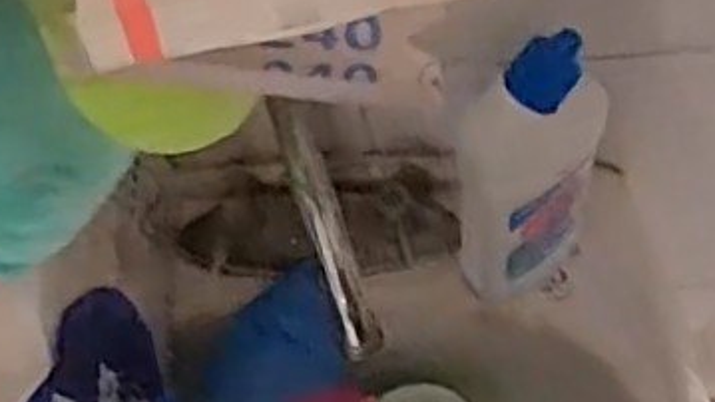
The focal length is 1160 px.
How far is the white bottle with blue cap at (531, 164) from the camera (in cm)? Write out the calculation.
Opposite edges: (559, 30), (492, 300)
Physical span ≈ 15.5 cm
Apparent span = √((559 − 492)² + (300 − 30)²) = 278 px
Distance from the camera = focal length × physical span / apparent span = 1160 × 15.5 / 278 = 64.7 cm
